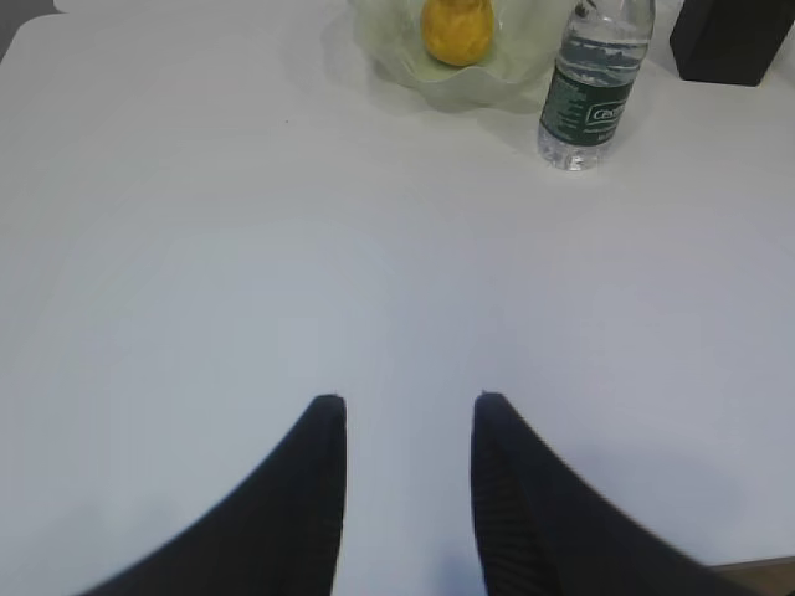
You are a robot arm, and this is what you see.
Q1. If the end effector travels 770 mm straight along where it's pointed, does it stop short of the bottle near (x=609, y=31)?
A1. no

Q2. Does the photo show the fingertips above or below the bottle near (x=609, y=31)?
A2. below

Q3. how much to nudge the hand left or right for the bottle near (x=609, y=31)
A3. right by 13.6 cm

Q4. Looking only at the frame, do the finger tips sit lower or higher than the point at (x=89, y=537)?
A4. higher

